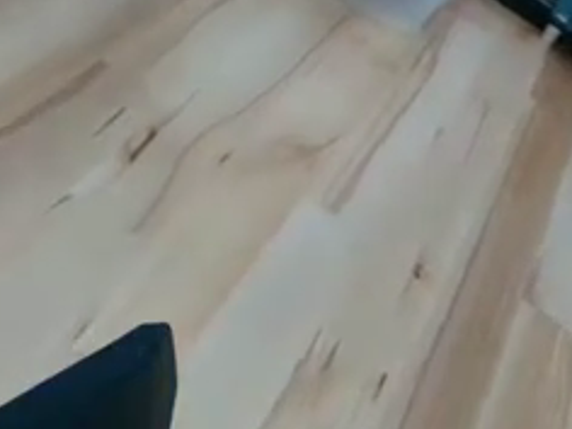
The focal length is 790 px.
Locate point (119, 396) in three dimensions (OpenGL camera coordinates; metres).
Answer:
(-0.018, -0.019, -0.084)

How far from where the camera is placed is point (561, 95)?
1.930 feet

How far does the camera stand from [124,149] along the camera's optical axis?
39.2cm

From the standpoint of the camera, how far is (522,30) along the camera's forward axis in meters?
0.628

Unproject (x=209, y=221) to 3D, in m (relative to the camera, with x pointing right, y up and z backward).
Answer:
(-0.037, -0.004, -0.383)

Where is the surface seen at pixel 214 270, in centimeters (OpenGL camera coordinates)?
(-3.3, -2.6, -36.7)

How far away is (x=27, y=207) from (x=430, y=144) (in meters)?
0.250

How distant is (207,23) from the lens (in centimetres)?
48.0

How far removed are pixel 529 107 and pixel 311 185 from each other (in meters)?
0.219

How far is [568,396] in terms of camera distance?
39.9cm

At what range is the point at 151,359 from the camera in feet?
0.305

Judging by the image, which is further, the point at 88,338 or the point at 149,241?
the point at 149,241

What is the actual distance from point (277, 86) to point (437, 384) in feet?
0.655

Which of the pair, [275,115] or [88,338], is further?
[275,115]

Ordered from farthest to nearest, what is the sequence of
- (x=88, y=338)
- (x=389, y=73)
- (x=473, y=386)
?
(x=389, y=73) → (x=473, y=386) → (x=88, y=338)

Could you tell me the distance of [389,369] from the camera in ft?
1.207

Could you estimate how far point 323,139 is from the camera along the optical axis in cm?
45.4

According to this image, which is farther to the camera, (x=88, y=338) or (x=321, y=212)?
(x=321, y=212)

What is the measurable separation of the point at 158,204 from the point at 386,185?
138 millimetres

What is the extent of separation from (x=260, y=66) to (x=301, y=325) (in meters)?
0.178

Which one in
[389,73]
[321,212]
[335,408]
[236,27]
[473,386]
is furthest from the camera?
[389,73]

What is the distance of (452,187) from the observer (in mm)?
470
